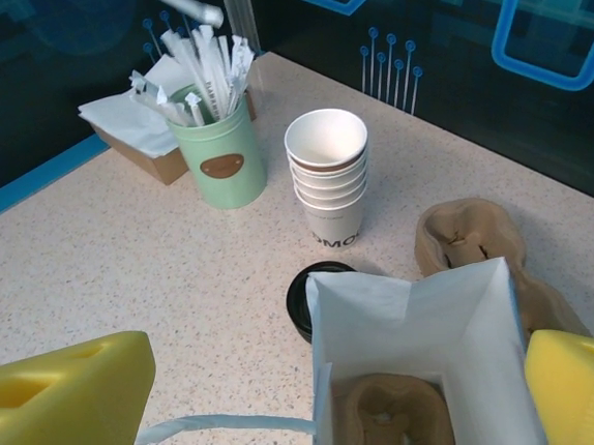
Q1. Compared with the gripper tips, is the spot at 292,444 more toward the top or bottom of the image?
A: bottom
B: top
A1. A

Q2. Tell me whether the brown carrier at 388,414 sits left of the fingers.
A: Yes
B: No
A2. B

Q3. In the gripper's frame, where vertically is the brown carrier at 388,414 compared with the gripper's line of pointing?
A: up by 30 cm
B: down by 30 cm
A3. B

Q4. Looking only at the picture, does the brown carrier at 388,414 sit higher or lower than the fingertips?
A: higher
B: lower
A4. B

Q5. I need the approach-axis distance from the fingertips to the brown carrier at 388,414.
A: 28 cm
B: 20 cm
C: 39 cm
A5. B

